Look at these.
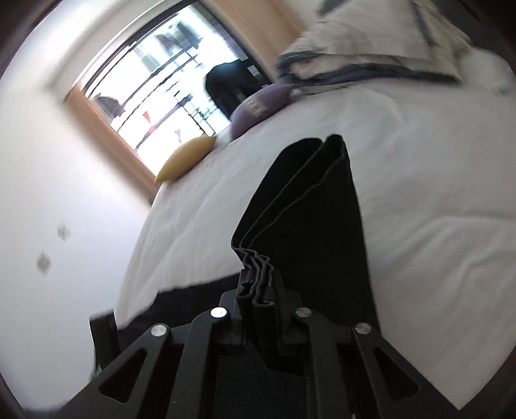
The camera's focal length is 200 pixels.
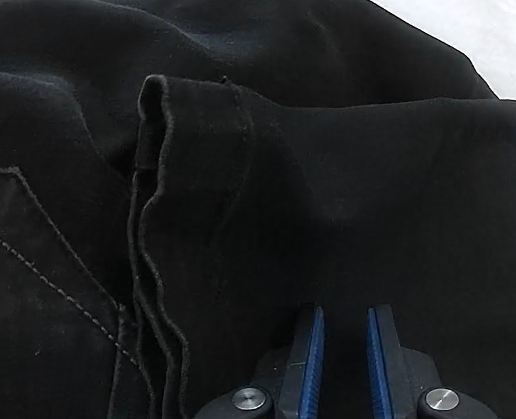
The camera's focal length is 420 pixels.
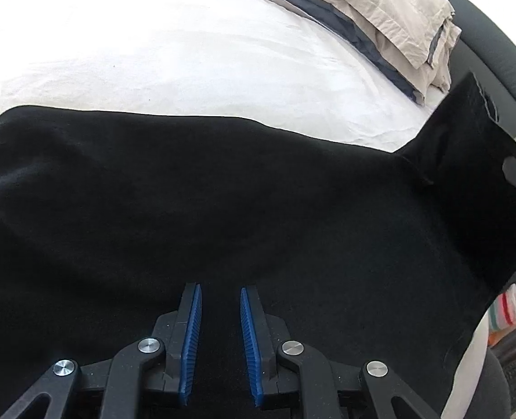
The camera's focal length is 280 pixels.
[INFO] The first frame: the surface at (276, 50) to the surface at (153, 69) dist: 6 ft
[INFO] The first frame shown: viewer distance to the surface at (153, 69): 6 ft
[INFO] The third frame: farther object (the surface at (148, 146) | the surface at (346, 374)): The surface at (148, 146)
